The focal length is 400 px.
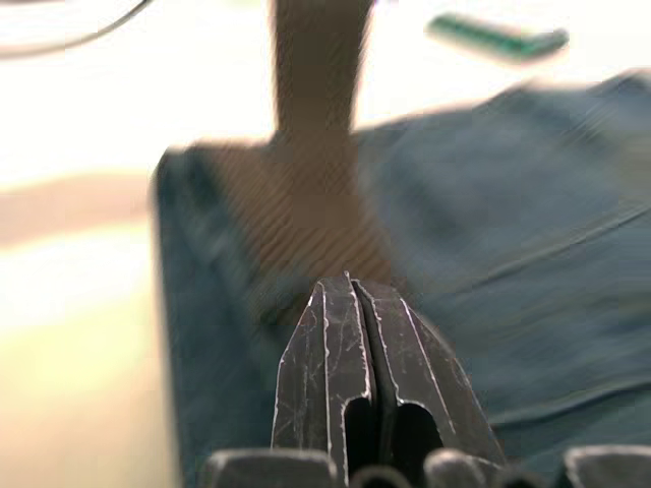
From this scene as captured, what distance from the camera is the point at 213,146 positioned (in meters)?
0.20

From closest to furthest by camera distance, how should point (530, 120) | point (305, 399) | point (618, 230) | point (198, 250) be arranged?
point (305, 399) < point (198, 250) < point (618, 230) < point (530, 120)

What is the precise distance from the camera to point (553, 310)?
177mm

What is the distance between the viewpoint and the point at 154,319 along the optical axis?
170 millimetres

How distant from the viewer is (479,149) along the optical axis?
287mm

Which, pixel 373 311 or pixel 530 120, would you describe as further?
pixel 530 120

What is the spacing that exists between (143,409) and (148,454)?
1.7cm

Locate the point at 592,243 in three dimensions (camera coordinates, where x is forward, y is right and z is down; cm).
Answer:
(21.3, 14.4, -0.1)

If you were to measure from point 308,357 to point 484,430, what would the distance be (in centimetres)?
2.8

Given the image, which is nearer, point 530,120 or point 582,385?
point 582,385

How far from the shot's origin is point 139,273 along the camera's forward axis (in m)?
0.19

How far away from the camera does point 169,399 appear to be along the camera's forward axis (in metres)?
0.14

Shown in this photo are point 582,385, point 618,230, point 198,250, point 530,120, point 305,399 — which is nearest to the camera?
point 305,399

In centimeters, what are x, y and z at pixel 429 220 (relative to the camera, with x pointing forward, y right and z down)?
(22.1, 5.8, -1.4)

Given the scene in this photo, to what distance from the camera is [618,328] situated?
16.9 cm

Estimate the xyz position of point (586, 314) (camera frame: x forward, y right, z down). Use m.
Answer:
(0.175, 0.116, 0.031)

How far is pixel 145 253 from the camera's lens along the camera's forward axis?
0.20m

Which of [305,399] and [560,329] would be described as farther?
[560,329]

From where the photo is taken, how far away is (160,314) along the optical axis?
170 millimetres

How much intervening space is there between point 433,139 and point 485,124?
0.188ft

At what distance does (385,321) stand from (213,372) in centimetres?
9.3

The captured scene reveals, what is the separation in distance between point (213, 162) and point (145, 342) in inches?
3.58

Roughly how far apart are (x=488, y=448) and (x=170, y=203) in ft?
0.60
